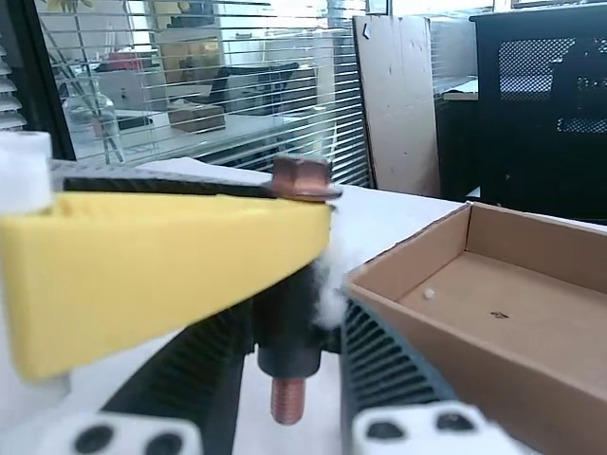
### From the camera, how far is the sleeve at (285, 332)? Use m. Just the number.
0.118

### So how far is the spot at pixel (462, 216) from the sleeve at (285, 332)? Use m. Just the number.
0.255

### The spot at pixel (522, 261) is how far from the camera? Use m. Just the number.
0.323

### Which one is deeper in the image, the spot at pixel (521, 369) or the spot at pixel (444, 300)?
spot at pixel (444, 300)

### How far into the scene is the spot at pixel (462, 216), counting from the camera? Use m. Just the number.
0.337

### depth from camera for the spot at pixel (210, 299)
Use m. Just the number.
0.078

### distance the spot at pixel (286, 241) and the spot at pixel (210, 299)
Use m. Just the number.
0.029

